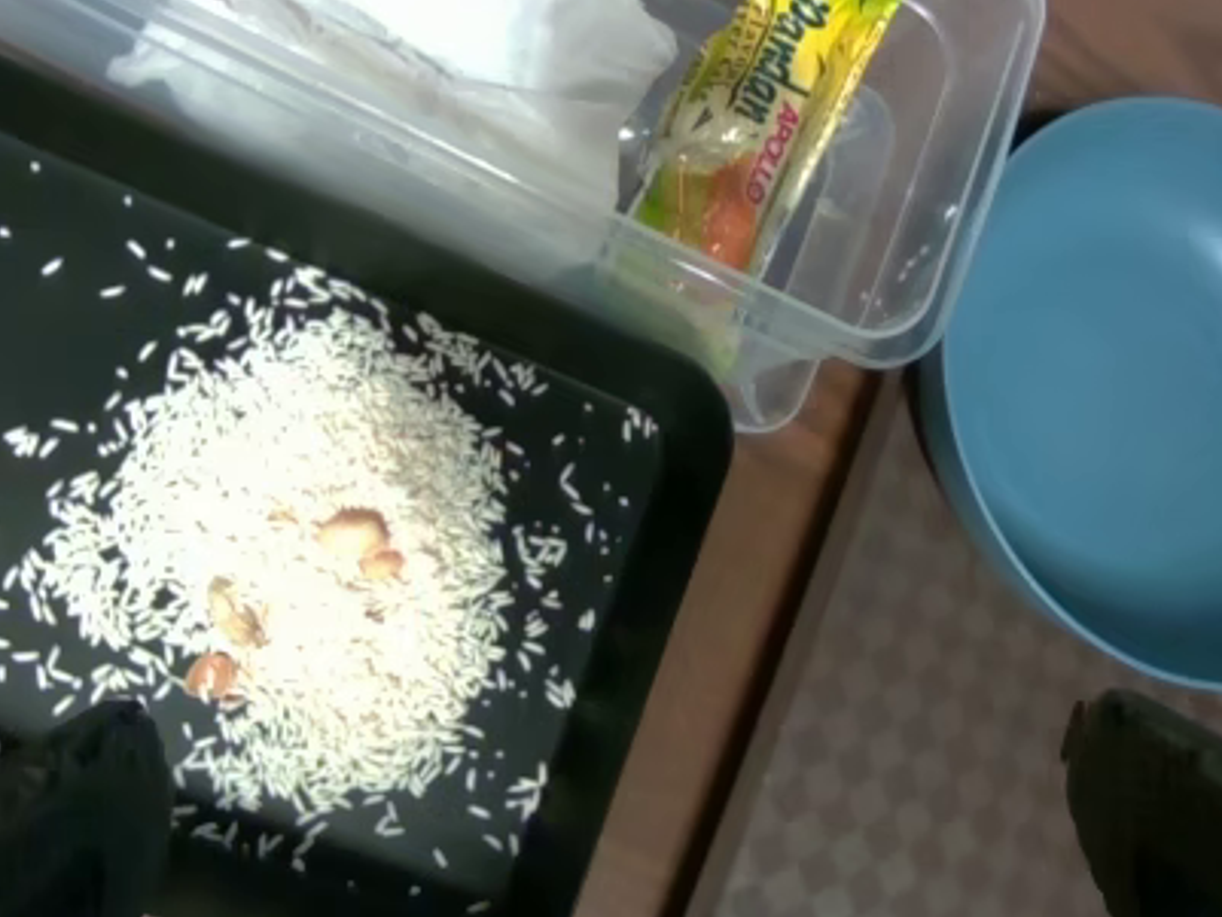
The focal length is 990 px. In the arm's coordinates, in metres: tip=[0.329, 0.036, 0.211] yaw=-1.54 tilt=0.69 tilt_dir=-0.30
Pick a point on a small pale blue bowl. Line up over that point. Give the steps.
Small pale blue bowl: pixel (1183, 394)
Spot straight below the gripper: (418, 640)
Offset right in the picture ≈ 0.287 m
Offset up in the picture ≈ 0.092 m
Picture right, in the arm's axes = (cos(yaw), sin(yaw)) = (cos(-1.54), sin(-1.54)) = (0.031, -1.000)
Picture up, in the arm's axes = (-sin(yaw), cos(yaw)) = (1.000, 0.031)
Move = offset right × picture right + offset up × picture up = 0.287 × (0.031, -1.000) + 0.092 × (1.000, 0.031) = (0.101, -0.284) m
Goal = tip + move = (0.329, 0.036) + (0.101, -0.284) = (0.430, -0.248) m
Distance to move = √(0.101² + (-0.284)²) = 0.301 m
Lined up before moving (within 0.02 m)? 0.301 ≥ 0.02, so no
